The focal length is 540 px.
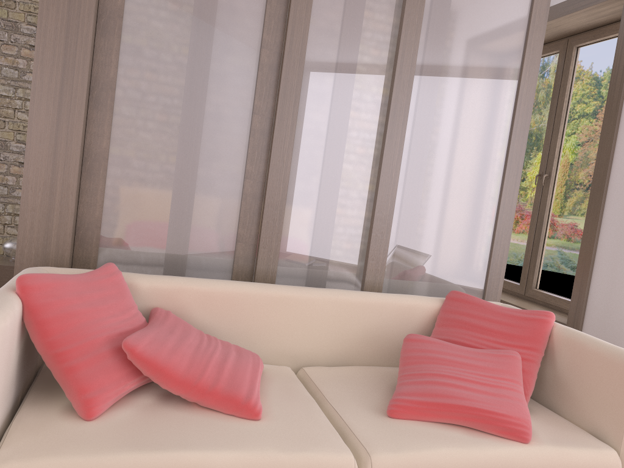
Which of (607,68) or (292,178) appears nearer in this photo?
(292,178)

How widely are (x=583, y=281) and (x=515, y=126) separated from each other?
1500 mm

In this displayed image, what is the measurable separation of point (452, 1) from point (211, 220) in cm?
157

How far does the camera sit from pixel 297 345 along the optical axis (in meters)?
2.33

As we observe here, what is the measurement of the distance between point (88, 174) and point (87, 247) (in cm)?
32

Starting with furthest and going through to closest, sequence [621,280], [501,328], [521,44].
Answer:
1. [621,280]
2. [521,44]
3. [501,328]

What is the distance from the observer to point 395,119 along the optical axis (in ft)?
8.53

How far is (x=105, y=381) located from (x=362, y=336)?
116 centimetres

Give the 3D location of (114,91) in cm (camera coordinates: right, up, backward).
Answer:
(-84, 61, -231)

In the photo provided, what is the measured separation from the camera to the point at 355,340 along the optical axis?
7.89 feet

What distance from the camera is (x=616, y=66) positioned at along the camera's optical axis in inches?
143

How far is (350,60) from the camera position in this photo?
8.42 feet

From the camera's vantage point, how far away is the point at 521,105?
110 inches

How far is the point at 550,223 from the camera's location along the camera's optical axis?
4562 millimetres

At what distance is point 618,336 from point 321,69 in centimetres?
253

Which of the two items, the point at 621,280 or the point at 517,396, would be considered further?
the point at 621,280

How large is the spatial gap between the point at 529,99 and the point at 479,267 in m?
0.91

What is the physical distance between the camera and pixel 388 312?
7.99 ft

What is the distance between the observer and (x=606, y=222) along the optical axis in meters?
3.60

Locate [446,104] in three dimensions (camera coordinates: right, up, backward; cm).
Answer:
(67, 64, -268)

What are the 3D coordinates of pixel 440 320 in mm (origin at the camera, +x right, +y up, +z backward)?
(582, -391, -2451)

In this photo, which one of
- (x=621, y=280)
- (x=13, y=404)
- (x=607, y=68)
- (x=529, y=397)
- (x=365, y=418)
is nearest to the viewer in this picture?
(x=13, y=404)

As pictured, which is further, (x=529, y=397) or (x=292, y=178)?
(x=292, y=178)
